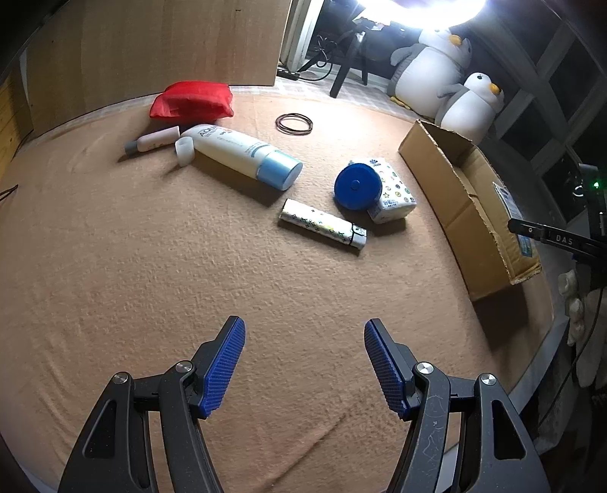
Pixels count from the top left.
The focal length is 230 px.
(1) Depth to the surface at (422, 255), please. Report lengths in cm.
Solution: The camera sees the surface at (422, 255) at a depth of 23.6 centimetres.
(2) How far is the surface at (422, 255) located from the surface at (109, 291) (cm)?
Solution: Going straight from the surface at (422, 255) to the surface at (109, 291) covers 30.9 centimetres.
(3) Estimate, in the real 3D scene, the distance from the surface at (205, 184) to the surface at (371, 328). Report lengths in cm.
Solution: The estimated distance from the surface at (371, 328) to the surface at (205, 184) is 19.8 centimetres.
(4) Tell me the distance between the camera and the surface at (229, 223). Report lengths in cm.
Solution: Seen from the camera, the surface at (229, 223) lies at a depth of 19.7 centimetres.
